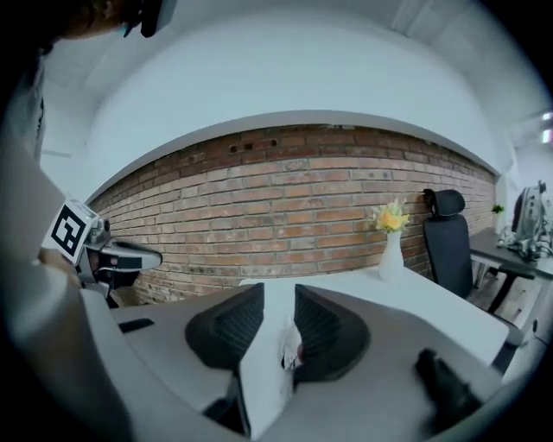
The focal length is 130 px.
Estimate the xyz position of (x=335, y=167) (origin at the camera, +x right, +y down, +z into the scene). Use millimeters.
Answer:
(257, -239, 535)

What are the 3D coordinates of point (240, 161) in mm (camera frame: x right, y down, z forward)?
(-175, -276, 564)

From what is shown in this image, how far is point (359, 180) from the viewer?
532 mm

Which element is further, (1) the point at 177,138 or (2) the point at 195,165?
(2) the point at 195,165

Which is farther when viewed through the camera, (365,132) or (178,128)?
(365,132)

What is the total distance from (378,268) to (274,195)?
1.979 ft

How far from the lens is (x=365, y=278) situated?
0.47 meters

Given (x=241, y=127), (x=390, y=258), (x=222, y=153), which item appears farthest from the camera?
(x=222, y=153)

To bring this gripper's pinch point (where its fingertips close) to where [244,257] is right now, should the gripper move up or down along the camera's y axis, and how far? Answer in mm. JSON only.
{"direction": "down", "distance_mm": 121}

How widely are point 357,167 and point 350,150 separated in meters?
0.08

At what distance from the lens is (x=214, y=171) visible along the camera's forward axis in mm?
577

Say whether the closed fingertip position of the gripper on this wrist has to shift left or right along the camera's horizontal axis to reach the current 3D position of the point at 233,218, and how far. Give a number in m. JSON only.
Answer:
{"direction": "left", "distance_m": 0.199}

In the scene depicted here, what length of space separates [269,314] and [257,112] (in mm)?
714

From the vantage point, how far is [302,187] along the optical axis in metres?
0.55

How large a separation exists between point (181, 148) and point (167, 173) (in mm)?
192

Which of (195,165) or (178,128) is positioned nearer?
(178,128)

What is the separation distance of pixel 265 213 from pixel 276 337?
1.493 feet

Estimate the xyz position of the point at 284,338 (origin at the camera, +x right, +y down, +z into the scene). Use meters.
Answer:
(0.017, 0.310, 0.274)

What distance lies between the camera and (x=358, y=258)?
556mm

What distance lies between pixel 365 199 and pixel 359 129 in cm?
35.3

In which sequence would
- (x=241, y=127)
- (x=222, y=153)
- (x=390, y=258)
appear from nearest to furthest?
1. (x=390, y=258)
2. (x=241, y=127)
3. (x=222, y=153)

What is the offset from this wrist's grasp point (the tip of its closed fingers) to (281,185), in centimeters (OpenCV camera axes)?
(2.0, -21.1, 45.3)

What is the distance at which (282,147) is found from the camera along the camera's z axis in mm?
545

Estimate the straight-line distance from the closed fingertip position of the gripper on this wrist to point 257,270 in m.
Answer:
0.53

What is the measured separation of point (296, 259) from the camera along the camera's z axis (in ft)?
1.90

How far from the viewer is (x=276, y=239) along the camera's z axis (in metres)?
0.58

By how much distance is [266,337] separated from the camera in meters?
0.28
